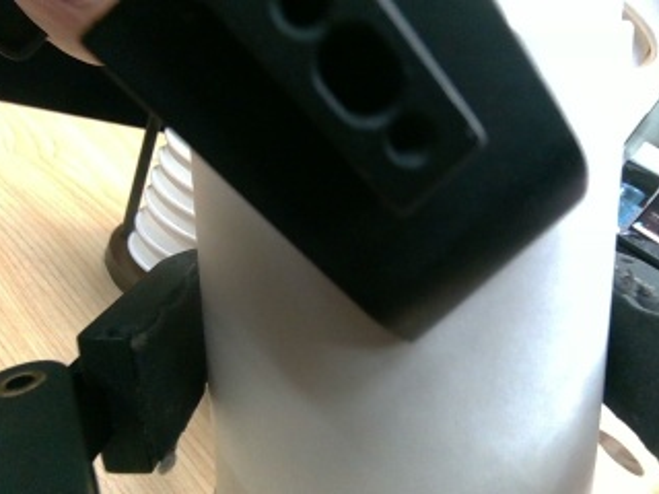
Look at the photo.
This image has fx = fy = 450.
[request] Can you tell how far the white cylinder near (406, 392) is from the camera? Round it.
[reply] 0.06 m
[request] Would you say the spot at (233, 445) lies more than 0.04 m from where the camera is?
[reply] Yes
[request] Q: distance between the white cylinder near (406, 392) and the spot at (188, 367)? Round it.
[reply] 0.04 m
